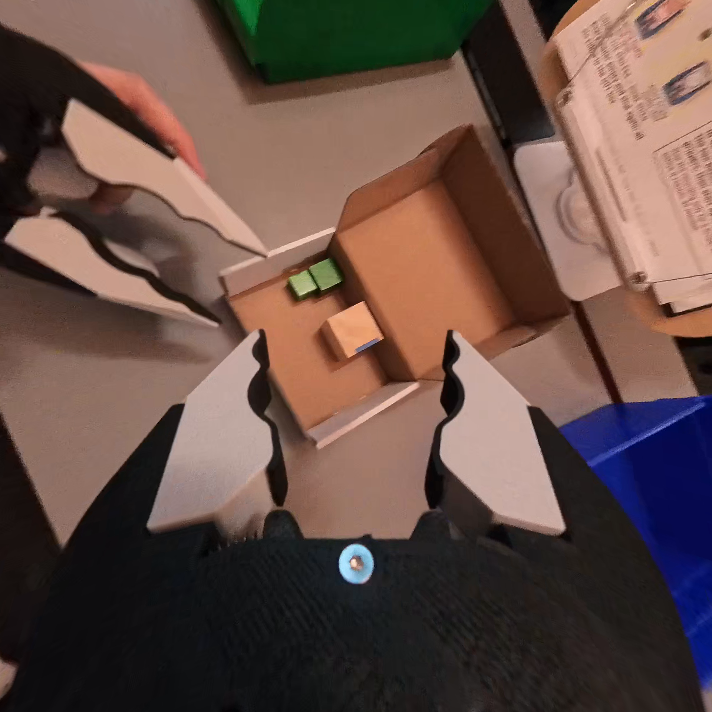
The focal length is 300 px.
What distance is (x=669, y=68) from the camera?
256 mm

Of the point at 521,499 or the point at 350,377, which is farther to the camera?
the point at 350,377

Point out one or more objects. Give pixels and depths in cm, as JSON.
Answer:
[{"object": "grey table", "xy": [115, 385], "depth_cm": 24.0}, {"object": "open mailer box", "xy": [404, 393], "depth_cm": 25.7}, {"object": "plain wooden cube", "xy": [352, 331], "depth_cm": 26.4}]

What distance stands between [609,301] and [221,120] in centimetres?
53.8

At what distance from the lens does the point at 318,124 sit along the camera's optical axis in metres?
0.324

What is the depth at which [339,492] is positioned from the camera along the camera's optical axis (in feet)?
0.928

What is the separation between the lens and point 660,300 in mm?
295

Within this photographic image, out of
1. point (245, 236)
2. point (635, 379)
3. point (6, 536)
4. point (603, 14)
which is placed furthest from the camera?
point (635, 379)

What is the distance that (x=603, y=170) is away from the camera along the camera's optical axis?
294 mm

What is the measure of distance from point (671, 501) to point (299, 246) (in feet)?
1.729

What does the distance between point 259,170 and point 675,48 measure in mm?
376

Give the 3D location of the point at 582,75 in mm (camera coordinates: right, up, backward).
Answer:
(218, 270, -287)

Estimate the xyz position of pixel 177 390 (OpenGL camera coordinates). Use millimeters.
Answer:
(-151, -29, -253)

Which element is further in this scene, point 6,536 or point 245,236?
point 6,536

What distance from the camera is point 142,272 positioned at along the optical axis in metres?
0.175

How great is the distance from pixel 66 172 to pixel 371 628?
0.233m

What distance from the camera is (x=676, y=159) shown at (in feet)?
0.872

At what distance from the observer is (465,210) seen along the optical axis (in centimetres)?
25.2
